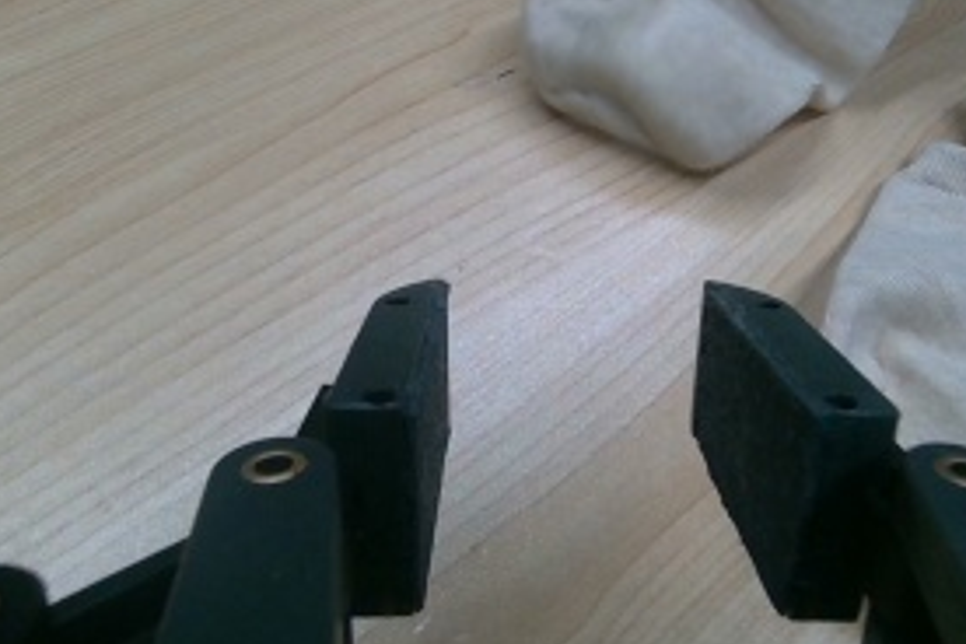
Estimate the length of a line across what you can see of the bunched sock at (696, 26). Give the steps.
Real span ≈ 9.4 cm
Endpoints: (523, 26), (897, 26)
Span in pixels = 897 - 523 = 374 px
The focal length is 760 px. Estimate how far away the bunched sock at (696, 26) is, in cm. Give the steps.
Depth = focal length * real span / span in pixels = 760 * 9.4 / 374 = 19.1 cm
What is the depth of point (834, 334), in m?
0.163
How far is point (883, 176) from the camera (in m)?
0.202
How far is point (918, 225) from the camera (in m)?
0.185
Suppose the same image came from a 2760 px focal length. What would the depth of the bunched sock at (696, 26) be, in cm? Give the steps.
Depth = focal length * real span / span in pixels = 2760 * 9.4 / 374 = 69.4 cm
